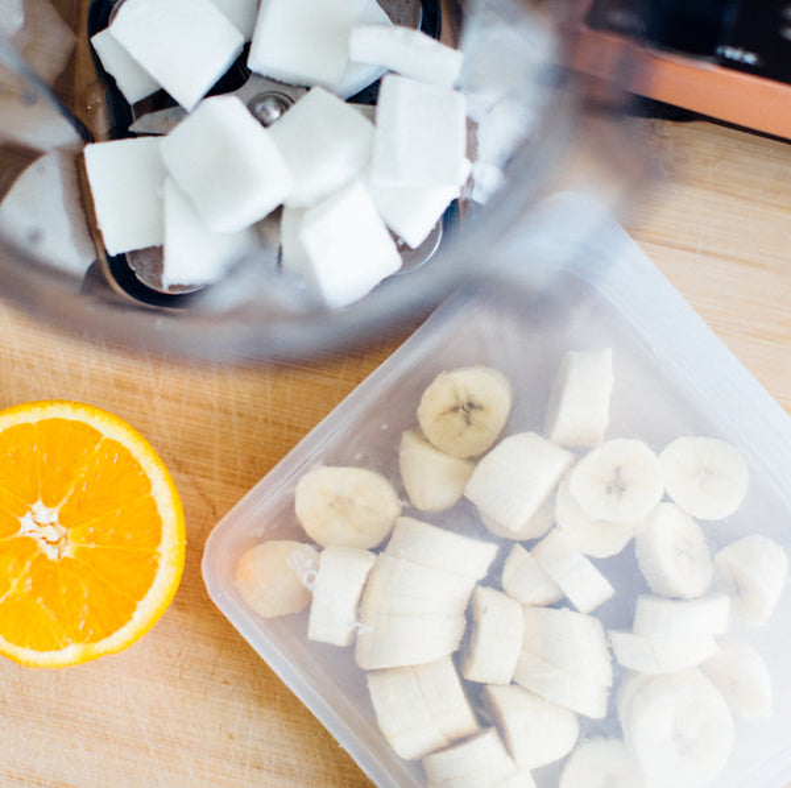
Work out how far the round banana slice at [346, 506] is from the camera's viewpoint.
33.6 cm
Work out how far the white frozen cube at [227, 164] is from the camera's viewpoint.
31.8 cm
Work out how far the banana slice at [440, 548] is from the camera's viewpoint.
32.7 cm
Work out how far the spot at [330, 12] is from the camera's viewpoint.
33.2 cm
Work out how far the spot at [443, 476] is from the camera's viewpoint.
33.0 cm
